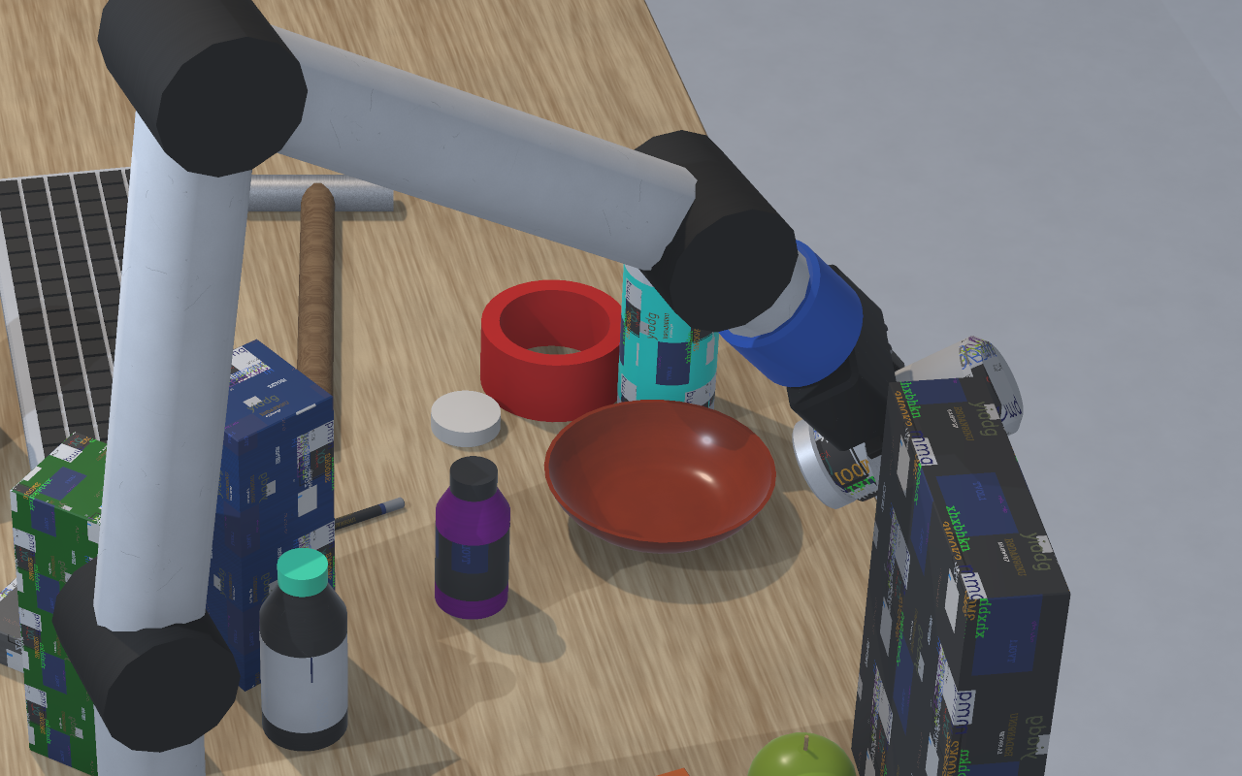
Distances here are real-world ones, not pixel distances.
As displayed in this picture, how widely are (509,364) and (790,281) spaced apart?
483 millimetres

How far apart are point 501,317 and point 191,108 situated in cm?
74.5

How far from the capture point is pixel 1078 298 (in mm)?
3909

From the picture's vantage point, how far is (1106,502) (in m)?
3.629

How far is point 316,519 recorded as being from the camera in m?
2.247

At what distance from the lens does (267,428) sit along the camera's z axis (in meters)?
2.175

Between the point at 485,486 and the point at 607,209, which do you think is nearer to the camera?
the point at 607,209

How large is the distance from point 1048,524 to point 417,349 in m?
1.178

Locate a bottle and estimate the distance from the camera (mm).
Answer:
(304,656), 2193 mm

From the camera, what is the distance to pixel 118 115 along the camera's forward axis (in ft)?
9.188

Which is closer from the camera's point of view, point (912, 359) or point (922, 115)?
point (912, 359)

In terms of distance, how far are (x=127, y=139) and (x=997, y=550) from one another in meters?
1.023

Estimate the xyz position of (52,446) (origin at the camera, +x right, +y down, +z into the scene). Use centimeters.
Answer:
(-37.7, 3.9, 244.3)

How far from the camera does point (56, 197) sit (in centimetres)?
267.9

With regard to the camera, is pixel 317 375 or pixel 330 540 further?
pixel 317 375

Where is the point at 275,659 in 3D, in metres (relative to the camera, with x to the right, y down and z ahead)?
(-0.207, 0.162, 2.201)

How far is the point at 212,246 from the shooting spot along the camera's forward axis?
1.876m

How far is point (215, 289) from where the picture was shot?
189.3 cm

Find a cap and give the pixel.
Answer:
(466,418)
